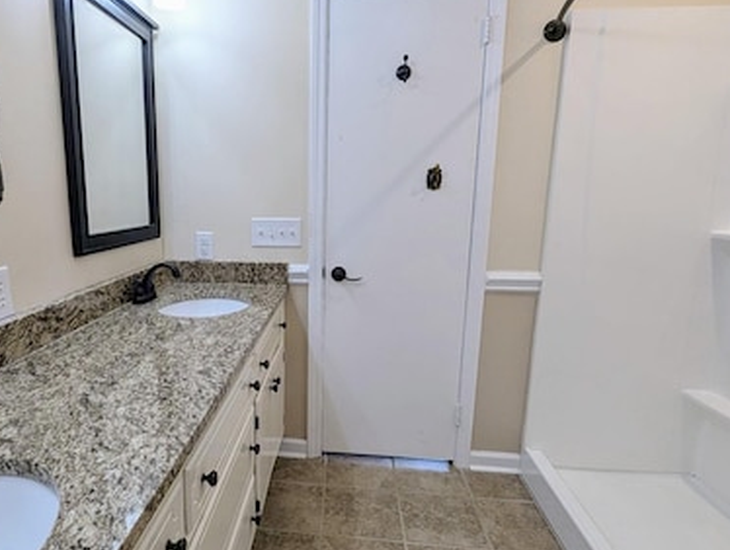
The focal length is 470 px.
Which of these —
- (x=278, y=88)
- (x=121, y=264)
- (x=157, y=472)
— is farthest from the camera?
(x=278, y=88)

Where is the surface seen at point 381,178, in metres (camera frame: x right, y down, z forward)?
(0.04, -0.42, 2.11)

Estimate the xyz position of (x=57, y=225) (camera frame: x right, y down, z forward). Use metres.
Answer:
(-0.94, -0.15, 1.28)

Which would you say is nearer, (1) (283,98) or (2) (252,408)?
(2) (252,408)

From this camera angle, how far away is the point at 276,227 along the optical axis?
2112 millimetres

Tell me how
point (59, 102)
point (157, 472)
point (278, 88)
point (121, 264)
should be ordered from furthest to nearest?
1. point (278, 88)
2. point (121, 264)
3. point (59, 102)
4. point (157, 472)

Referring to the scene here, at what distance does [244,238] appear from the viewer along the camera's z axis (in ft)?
6.94

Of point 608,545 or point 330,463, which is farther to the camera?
point 330,463

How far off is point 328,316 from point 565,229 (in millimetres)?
1063

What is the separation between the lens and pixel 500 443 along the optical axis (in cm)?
237

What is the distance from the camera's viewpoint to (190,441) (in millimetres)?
790

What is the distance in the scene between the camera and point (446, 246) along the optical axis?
7.14ft

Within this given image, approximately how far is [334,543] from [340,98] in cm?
180

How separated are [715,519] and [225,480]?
1957 millimetres

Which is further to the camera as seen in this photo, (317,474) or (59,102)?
(317,474)

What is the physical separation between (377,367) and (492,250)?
74cm

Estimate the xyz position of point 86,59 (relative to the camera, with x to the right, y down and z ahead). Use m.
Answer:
(-0.93, -0.71, 1.42)

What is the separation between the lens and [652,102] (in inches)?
81.5

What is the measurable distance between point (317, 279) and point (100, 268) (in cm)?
94

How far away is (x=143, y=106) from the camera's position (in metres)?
1.84

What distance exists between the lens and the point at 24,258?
44.4 inches

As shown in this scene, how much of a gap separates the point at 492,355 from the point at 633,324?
57 centimetres

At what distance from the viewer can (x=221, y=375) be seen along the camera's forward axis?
1.07 m
